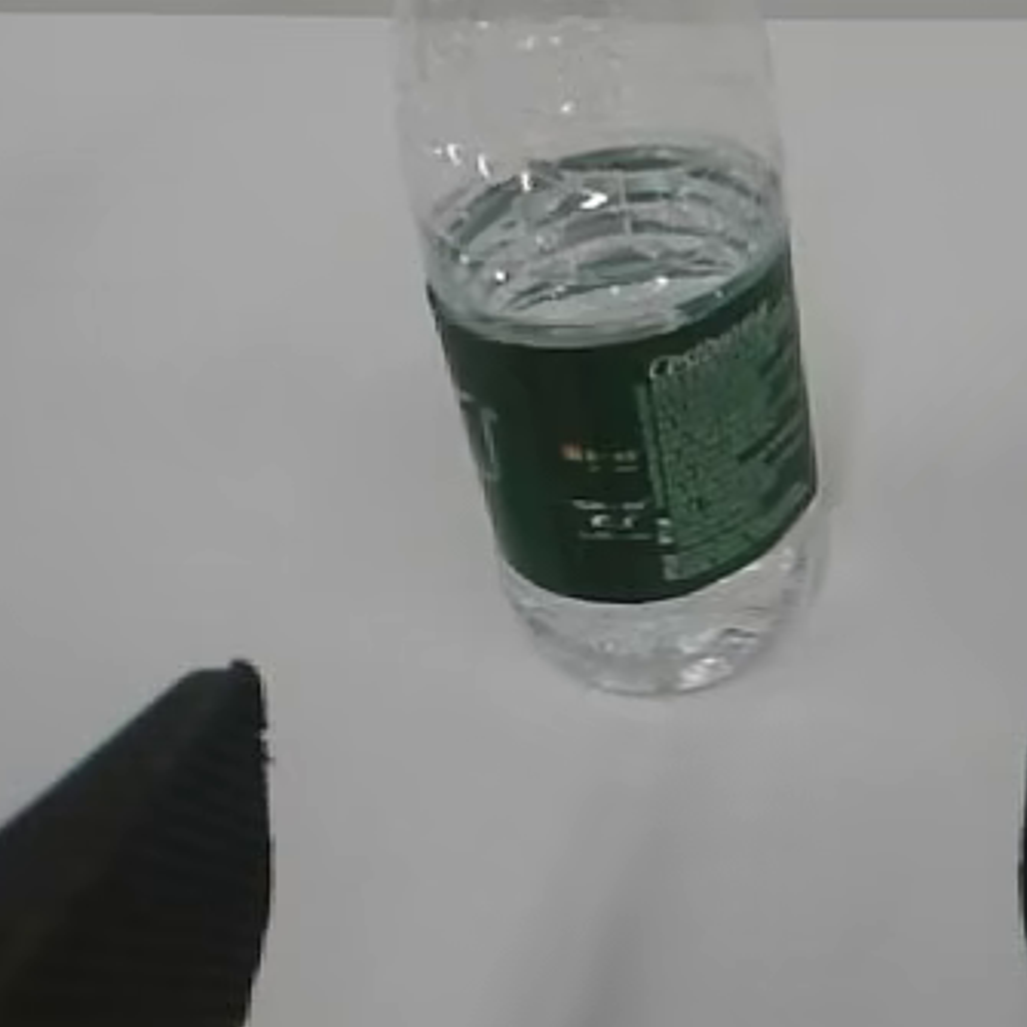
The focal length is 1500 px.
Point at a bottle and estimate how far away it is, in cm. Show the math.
Position in the image: (587, 87)
Edge pixels: (420, 226), (779, 181)
Apparent size = √((779 − 420)² + (226 − 181)²) = 362 px
Actual size ≈ 5.7 cm
Depth = focal length × actual size ÷ apparent size = 1500 × 5.7 ÷ 362 = 23.6 cm
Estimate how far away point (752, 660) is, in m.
0.27
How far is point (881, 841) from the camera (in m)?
0.24
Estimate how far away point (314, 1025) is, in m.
0.23
